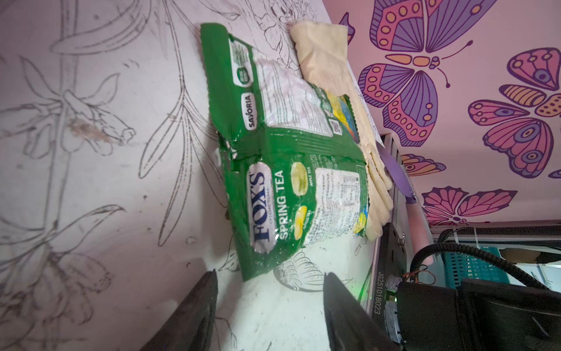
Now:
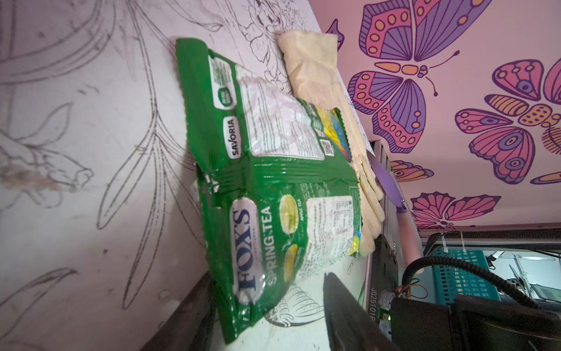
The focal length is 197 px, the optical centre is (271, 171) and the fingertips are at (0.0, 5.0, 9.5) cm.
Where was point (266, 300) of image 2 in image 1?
[279, 252]
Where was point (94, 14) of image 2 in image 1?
[135, 1]
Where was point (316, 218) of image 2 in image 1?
[324, 186]
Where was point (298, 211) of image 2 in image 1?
[308, 177]
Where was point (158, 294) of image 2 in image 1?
[186, 239]
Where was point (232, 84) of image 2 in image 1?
[249, 64]
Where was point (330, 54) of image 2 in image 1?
[340, 45]
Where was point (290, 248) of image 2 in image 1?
[300, 208]
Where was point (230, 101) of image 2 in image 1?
[247, 80]
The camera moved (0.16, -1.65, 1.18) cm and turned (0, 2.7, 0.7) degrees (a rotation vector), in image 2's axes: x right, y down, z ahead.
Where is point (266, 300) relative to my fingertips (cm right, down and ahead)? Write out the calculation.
Match in image 1: (279, 252)
Lens distortion: small
Corrected for the turn = (279, 252) rotated by (0, -2.7, -0.7) degrees = (271, 252)
Disparity in y = 252 - 300 = -48 px
Pixels from centre = 252 - 171 = 81 px
Depth = (focal length * move down - pixels from centre * move ahead) / disparity = (197 * (-1.65) - 81 * 1.18) / (-48) = (-325.05 - 95.58) / (-48) = -420.63 / (-48) = 8.8 cm
Right of the camera: about -0.2 cm
Down from the camera: about 5.4 cm
From the fingertips = (right, down, depth) - fingertips = (-0.2, 5.4, 8.8) - (0.0, 5.0, 9.5) = (-0.2, 0.4, -0.7) cm
Between the fingers? yes
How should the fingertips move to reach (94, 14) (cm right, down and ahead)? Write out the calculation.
Match in image 1: (135, 1)
Lens distortion: small
Corrected for the turn = (135, 1) rotated by (0, -2.7, -0.7) degrees = (119, -3)
Disparity in x = 119 - 94 = 25 px
Pixels from centre = 119 - 271 = -152 px
Depth = (focal length * move right - pixels from centre * move ahead) / disparity = (197 * 0.16 - (-152) * 1.18) / 25 = (31.52 - (-179.36)) / 25 = 210.88 / 25 = 8.4 cm
Right of the camera: about -7.6 cm
Down from the camera: about -6.3 cm
From the fingertips = (right, down, depth) - fingertips = (-7.6, -6.3, 8.4) - (0.0, 5.0, 9.5) = (-7.6, -11.3, -1.1) cm
Between the fingers? no
